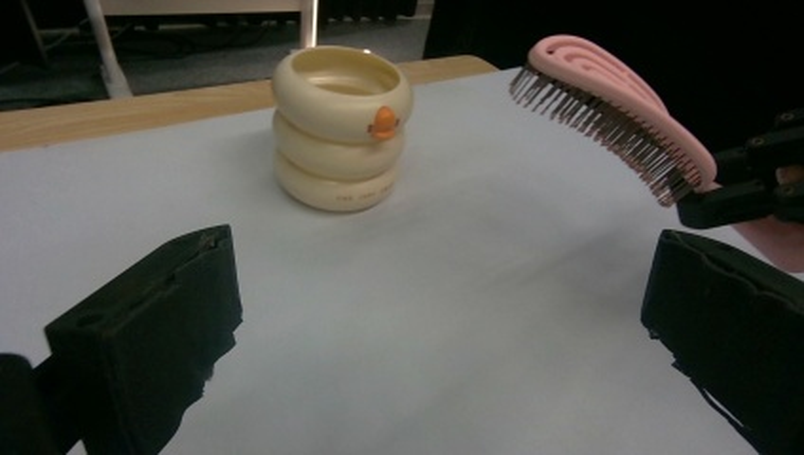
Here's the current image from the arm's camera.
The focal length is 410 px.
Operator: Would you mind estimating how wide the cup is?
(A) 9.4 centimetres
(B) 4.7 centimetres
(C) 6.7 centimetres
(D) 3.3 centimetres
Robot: A
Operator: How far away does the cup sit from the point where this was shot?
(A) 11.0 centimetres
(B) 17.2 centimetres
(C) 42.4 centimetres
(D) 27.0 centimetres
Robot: D
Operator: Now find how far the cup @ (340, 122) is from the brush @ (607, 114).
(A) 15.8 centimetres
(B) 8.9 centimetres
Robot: A
